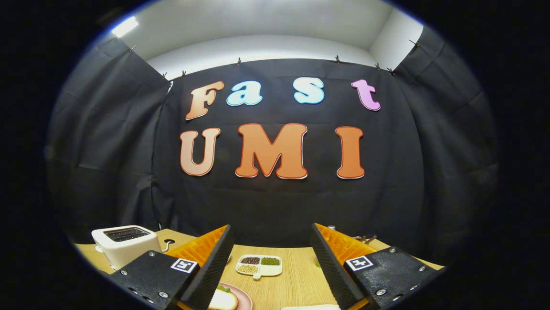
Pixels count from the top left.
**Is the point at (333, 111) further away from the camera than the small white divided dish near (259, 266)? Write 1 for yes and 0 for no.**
1

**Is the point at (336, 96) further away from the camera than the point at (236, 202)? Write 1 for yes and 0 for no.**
1

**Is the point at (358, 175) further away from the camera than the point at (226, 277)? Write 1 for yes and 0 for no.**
1

